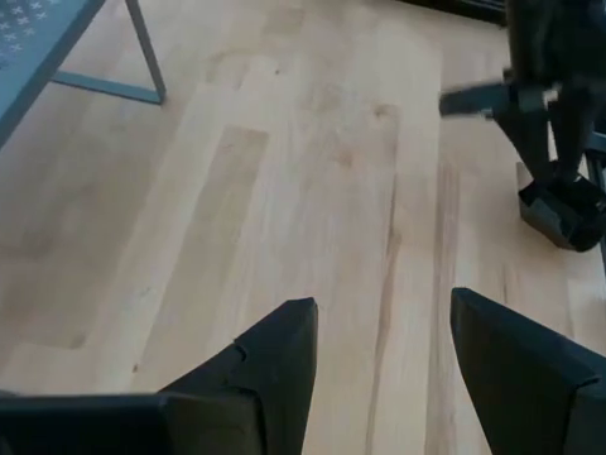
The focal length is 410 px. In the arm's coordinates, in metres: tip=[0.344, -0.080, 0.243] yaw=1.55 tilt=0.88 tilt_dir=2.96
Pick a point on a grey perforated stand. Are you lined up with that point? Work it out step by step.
Grey perforated stand: pixel (11, 70)
Where the gripper would land if lowered vertically: (299, 408)
Gap right in the image ≈ -0.190 m
Gap up in the image ≈ 0.162 m
Image right, in the arm's axes = (cos(yaw), sin(yaw)) = (cos(1.55), sin(1.55)) = (0.021, 1.000)
Image up, in the arm's axes = (-sin(yaw), cos(yaw)) = (-1.000, 0.021)
Move = gap right × image right + gap up × image up = -0.190 × (0.021, 1.000) + 0.162 × (-1.000, 0.021) = (-0.166, -0.187) m
Goal = tip + move = (0.344, -0.080) + (-0.166, -0.187) = (0.178, -0.267) m
Length of the move = √((-0.166)² + (-0.187)²) = 0.250 m
Lined up (within 0.02 m)? 0.250 ≥ 0.02, so no
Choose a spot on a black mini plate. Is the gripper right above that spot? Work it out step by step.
Black mini plate: pixel (567, 211)
Where the gripper would land if lowered vertically: (299, 408)
Gap right in the image ≈ 0.257 m
Gap up in the image ≈ 0.183 m
Image right, in the arm's axes = (cos(yaw), sin(yaw)) = (cos(1.55), sin(1.55)) = (0.021, 1.000)
Image up, in the arm's axes = (-sin(yaw), cos(yaw)) = (-1.000, 0.021)
Move = gap right × image right + gap up × image up = 0.257 × (0.021, 1.000) + 0.183 × (-1.000, 0.021) = (-0.178, 0.261) m
Goal = tip + move = (0.344, -0.080) + (-0.178, 0.261) = (0.166, 0.181) m
Length of the move = √((-0.178)² + 0.261²) = 0.316 m
Lined up (within 0.02 m)? 0.316 ≥ 0.02, so no
